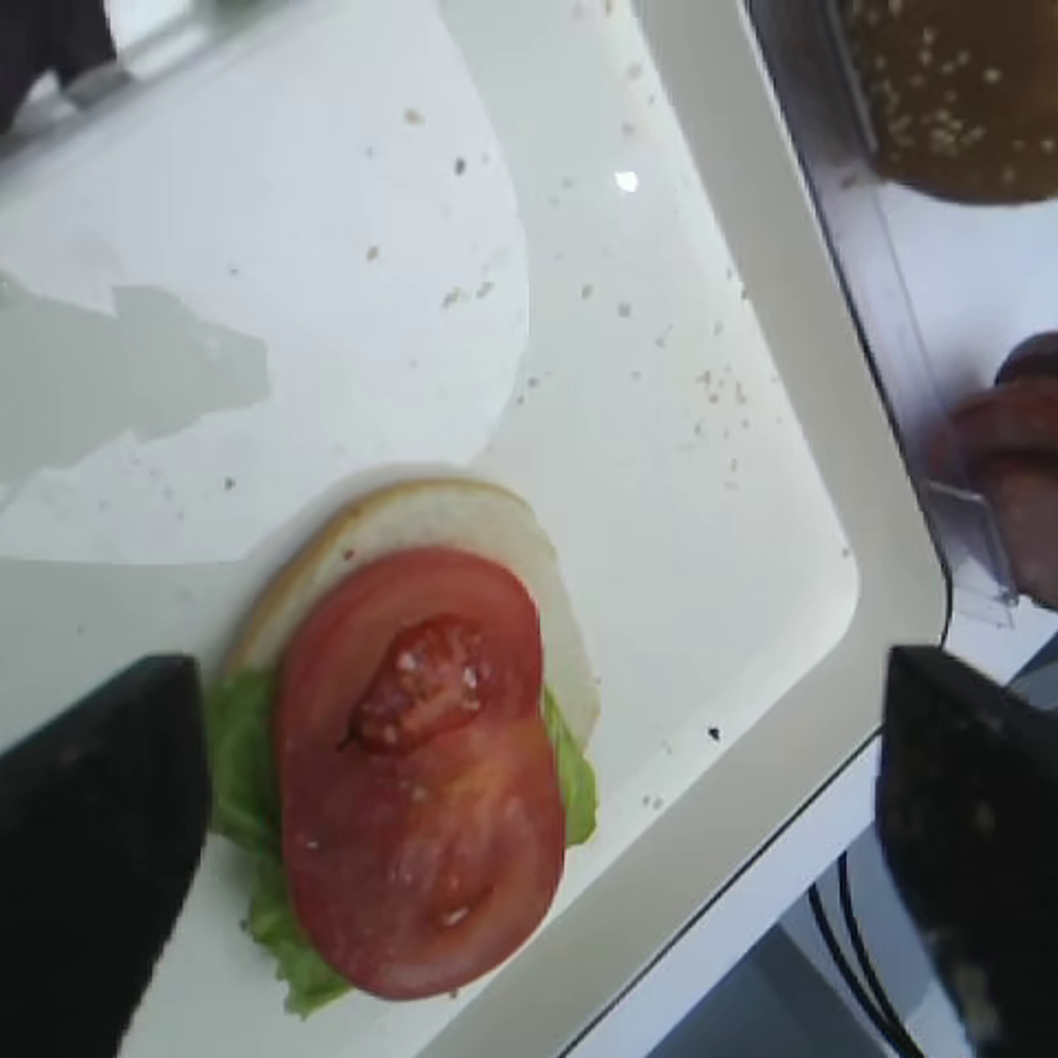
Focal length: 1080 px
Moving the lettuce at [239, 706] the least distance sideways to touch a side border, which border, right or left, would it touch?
left
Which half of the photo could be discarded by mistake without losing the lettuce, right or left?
right
